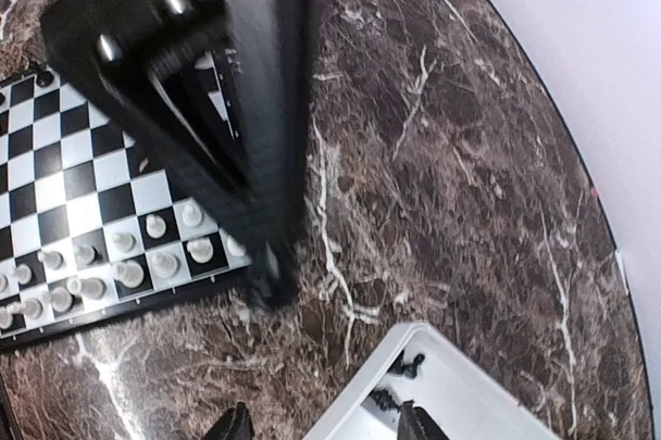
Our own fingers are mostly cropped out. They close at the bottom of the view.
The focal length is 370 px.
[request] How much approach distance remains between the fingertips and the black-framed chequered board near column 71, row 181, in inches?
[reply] 8.0 inches
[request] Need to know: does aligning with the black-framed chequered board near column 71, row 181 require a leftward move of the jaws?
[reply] yes
